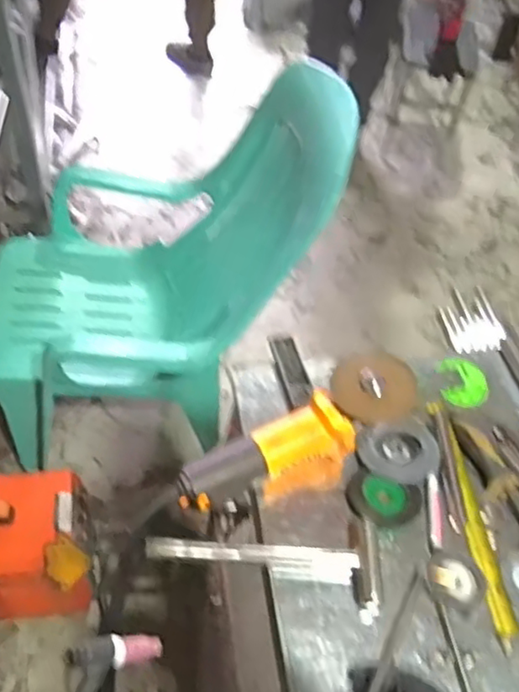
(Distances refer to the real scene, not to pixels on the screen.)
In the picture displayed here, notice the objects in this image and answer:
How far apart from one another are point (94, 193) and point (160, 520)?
1.330m

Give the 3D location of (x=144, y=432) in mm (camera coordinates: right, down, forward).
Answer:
(-342, 257, 1892)

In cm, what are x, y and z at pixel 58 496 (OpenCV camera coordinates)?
(-40.5, 30.3, 125.9)

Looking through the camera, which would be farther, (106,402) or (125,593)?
(106,402)

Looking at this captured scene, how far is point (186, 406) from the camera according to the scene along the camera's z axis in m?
1.672

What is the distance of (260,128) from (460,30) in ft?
4.200

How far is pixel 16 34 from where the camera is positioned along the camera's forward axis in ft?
6.236

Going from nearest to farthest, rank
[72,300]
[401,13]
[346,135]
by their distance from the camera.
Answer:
[346,135] < [72,300] < [401,13]

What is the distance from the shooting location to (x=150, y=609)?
144.6 cm

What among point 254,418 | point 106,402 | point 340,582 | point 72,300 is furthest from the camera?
point 106,402

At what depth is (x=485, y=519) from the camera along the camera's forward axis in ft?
2.439

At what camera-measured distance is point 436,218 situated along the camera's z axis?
266.4cm

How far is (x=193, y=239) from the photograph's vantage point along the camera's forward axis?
171.3 centimetres

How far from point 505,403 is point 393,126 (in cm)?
210.4

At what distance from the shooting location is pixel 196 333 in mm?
1570

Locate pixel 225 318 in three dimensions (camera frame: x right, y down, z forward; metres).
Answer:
(-0.076, -0.058, 1.422)

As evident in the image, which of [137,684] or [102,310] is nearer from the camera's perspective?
[137,684]

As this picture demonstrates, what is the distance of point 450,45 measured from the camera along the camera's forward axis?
242.1 cm

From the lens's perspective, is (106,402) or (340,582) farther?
(106,402)

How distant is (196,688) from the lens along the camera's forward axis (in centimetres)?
140.1

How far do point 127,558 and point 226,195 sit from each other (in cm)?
90.5

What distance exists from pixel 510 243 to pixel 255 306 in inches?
64.71

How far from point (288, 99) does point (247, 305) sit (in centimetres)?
46.7
